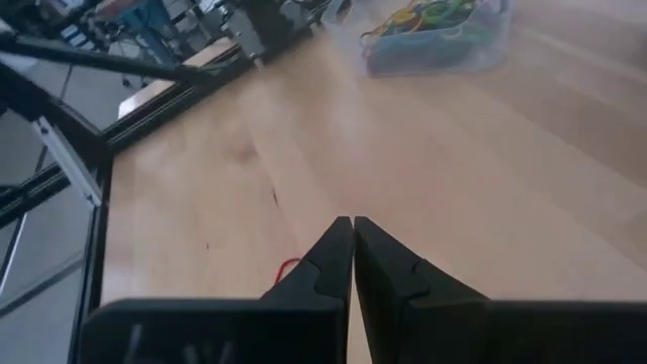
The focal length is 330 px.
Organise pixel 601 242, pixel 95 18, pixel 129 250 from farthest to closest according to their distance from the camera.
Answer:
pixel 95 18 > pixel 129 250 > pixel 601 242

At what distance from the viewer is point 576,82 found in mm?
294

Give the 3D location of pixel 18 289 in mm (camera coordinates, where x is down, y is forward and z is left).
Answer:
(585, 1742, 1625)

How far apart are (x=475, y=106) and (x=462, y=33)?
0.256 feet

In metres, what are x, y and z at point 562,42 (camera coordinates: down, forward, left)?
(-0.139, 0.327, -0.243)

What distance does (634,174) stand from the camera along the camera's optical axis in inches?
9.12

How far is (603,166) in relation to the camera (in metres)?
0.243

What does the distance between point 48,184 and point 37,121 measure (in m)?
0.125

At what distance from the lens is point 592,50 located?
12.12 inches

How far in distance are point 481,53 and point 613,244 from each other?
22.7 centimetres

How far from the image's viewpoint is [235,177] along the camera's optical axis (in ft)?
1.303

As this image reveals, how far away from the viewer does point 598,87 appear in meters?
0.282

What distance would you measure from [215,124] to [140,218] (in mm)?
166

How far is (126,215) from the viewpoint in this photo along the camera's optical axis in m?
0.438

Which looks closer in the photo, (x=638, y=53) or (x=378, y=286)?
(x=378, y=286)

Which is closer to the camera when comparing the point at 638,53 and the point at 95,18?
the point at 638,53

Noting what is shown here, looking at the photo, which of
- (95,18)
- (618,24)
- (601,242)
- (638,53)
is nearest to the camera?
(601,242)

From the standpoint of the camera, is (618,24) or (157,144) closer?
(618,24)

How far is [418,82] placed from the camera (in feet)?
1.226

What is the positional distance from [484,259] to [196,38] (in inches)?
123.81

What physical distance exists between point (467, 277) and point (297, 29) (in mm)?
453

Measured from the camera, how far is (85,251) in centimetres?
42.0

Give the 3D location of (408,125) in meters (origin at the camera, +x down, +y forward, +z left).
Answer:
(-0.057, 0.341, -0.091)
